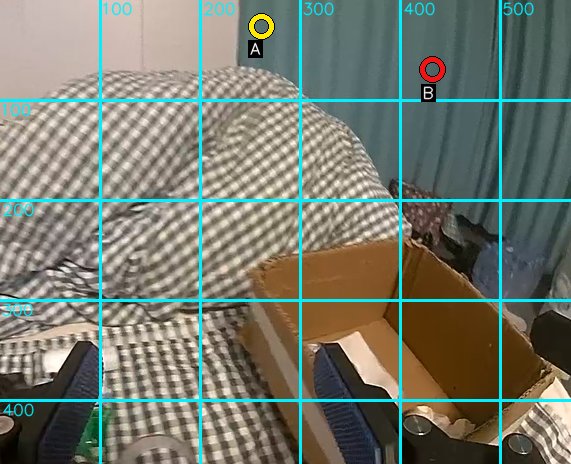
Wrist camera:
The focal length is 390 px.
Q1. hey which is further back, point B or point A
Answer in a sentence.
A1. Point B lies farther out.

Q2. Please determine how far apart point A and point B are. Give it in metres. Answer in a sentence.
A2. It's about 0.97 metres.

